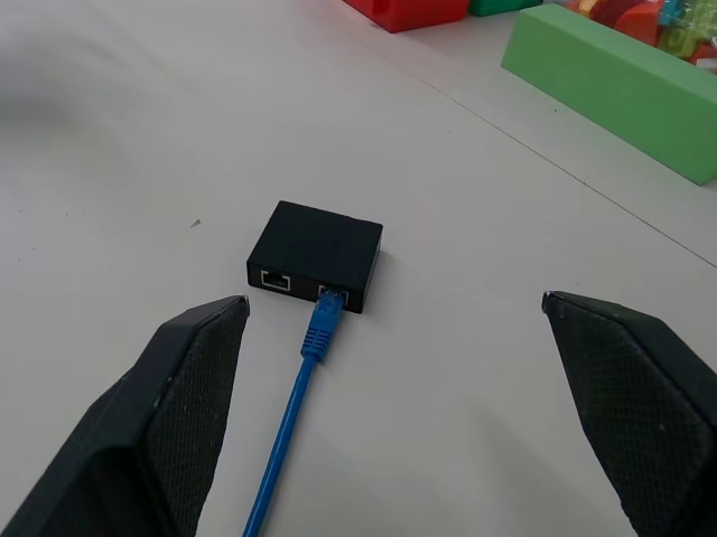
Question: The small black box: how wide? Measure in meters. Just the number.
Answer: 0.055

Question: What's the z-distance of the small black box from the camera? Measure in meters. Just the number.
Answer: 0.204

